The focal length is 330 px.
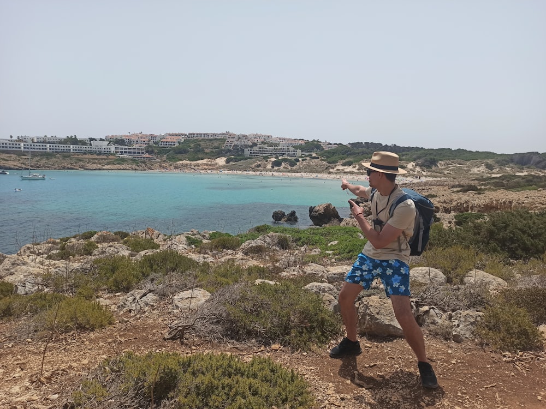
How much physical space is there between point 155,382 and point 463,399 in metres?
2.64

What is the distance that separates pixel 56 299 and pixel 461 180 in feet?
204

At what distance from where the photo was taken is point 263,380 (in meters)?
2.91

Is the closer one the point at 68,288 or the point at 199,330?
the point at 199,330

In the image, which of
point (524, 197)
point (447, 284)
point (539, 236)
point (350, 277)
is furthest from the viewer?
point (524, 197)

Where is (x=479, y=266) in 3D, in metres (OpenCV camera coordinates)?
(4.28, 1.28, 6.88)

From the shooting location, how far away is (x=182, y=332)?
3.99 metres

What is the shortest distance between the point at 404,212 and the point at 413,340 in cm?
118

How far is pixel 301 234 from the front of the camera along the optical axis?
16.2 meters

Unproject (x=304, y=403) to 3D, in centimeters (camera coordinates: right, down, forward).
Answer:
(26, 164, 273)

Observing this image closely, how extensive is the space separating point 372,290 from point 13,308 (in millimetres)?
5414

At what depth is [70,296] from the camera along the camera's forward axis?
18.6 ft

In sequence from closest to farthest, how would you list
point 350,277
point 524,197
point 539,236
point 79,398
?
point 79,398 → point 350,277 → point 539,236 → point 524,197

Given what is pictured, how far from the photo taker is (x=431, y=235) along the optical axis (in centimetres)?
1036

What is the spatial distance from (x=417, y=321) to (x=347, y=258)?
6803 mm

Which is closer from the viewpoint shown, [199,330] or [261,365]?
[261,365]

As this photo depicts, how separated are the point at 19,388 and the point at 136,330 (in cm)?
143

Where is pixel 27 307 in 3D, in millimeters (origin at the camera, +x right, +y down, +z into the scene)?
(-3673, 1540, 4973)

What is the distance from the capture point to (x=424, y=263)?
22.9 ft

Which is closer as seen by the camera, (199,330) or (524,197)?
(199,330)

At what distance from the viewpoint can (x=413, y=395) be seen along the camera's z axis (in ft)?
9.59

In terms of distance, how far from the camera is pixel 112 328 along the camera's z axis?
14.5ft

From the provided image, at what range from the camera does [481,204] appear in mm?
21062
